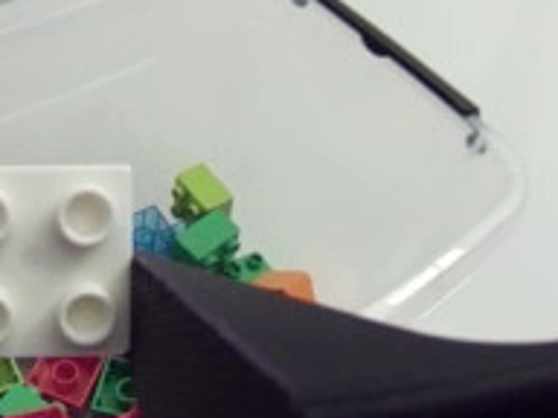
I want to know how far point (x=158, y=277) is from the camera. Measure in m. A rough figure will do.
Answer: About 0.09m.
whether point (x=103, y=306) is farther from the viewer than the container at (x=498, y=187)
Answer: No.
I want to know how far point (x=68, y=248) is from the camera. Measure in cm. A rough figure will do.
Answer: About 10cm.
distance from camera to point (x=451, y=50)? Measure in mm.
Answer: About 599mm.
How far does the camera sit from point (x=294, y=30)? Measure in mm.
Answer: About 306mm.
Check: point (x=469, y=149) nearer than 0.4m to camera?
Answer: Yes.
